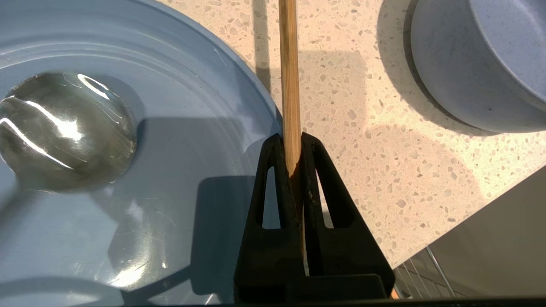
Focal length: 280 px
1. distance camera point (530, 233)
The estimated depth of point (530, 233) from the camera is 373 mm.
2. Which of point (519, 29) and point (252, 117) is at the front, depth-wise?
From the camera's viewpoint, the closer of point (519, 29) and point (252, 117) is point (252, 117).
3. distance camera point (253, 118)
From the lens, point (253, 118) is about 148 mm away.
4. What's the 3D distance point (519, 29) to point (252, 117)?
The distance separating point (519, 29) and point (252, 117) is roughly 184 mm.
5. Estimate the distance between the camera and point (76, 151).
The camera's distance to point (76, 151) comes out to 139 mm.
